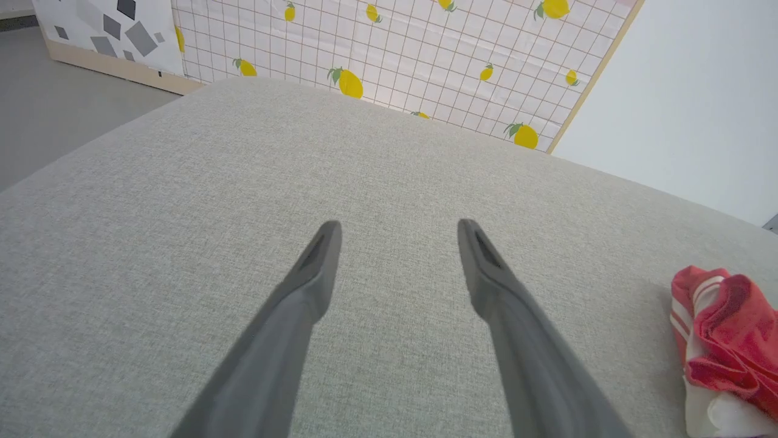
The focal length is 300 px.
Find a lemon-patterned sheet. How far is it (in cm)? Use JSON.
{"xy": [482, 66], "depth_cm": 83.7}
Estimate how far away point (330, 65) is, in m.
0.887
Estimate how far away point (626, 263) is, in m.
0.272
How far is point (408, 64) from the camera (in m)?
0.857
